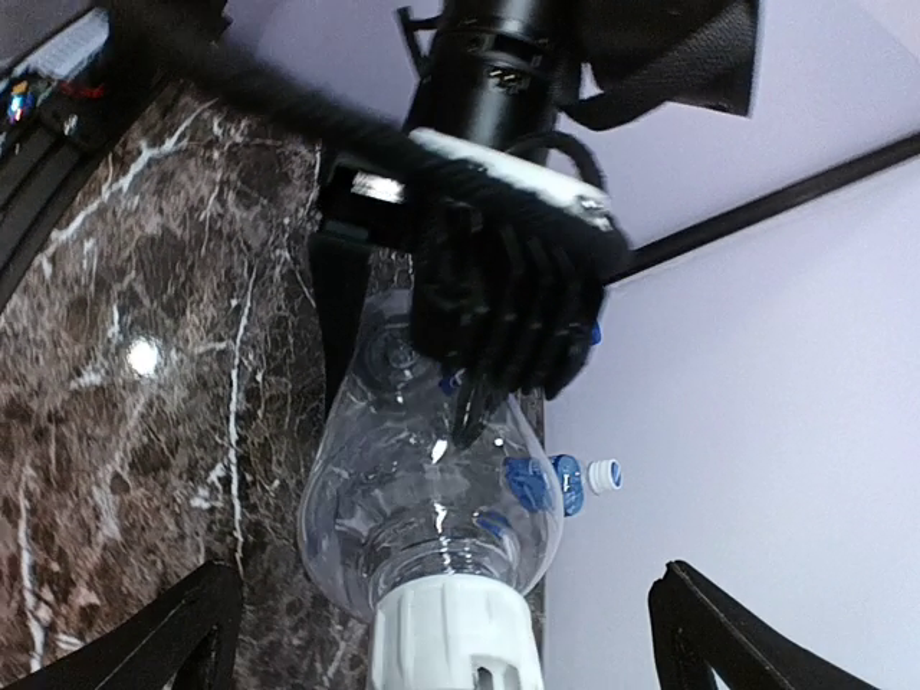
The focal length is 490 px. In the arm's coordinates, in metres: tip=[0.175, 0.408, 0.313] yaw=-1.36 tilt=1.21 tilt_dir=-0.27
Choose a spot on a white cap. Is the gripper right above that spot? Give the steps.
White cap: pixel (449, 631)
Where the gripper would land: (448, 596)
Offset right in the image: about -0.019 m
Offset up in the image: about -0.006 m
Image right, in the arm's axes = (cos(yaw), sin(yaw)) = (cos(-1.36), sin(-1.36)) = (0.209, -0.978)
Image up, in the arm's axes = (-sin(yaw), cos(yaw)) = (0.978, 0.209)
Move = offset right * image right + offset up * image up = -0.019 * (0.209, -0.978) + (-0.006) * (0.978, 0.209) = (-0.010, 0.017) m
Goal = tip + move = (0.175, 0.408) + (-0.010, 0.017) = (0.165, 0.425) m
Length of the move = sqrt((-0.010)^2 + 0.017^2) = 0.01972 m
Lined up (within 0.02 m)? 0.01972 < 0.02, so yes
